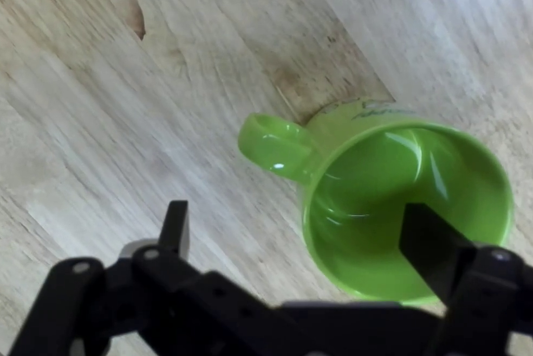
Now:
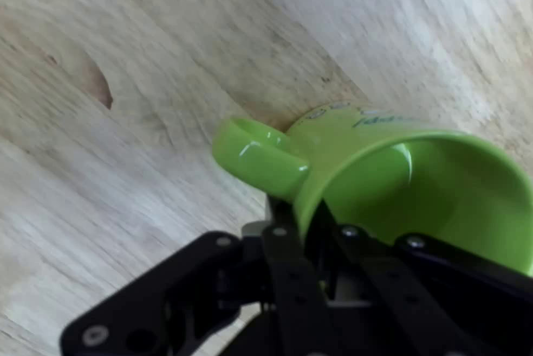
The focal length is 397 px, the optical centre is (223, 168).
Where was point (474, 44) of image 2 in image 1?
[473, 25]
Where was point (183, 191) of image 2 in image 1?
[192, 124]
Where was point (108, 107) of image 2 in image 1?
[141, 38]
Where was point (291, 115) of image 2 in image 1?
[296, 68]
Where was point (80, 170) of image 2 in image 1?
[109, 90]
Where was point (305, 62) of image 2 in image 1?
[314, 21]
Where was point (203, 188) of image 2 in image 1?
[210, 123]
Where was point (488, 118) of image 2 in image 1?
[481, 97]
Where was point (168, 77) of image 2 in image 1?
[194, 18]
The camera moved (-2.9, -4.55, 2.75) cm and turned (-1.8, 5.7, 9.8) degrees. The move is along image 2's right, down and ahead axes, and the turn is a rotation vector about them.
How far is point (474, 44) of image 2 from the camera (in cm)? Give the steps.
In image 1: (473, 25)
Lens distortion: small
With the camera's turn undone = (473, 25) rotated by (1.8, -5.7, -9.8) degrees = (397, -17)
Shift in x = 397 - 474 = -77 px
Pixels from centre = 397 - 223 = 174 px
Depth = (focal length · move right - pixels from centre · move ahead) / shift = (397 · (-2.9) - 174 · 2.75) / (-77) = (-1151.3 - 478.5) / (-77) = -1629.8 / (-77) = 21.2 cm
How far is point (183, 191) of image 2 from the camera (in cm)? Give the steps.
In image 1: (192, 124)
Lens distortion: small
With the camera's turn undone = (192, 124) rotated by (1.8, -5.7, -9.8) degrees = (144, 120)
Shift in y = 120 - 191 = -71 px
Pixels from centre = 120 - 168 = -48 px
Depth = (focal length · move down - pixels from centre · move ahead) / shift = (397 · (-4.55) - (-48) · 2.75) / (-71) = (-1806.35 - (-132)) / (-71) = -1674.35 / (-71) = 23.6 cm
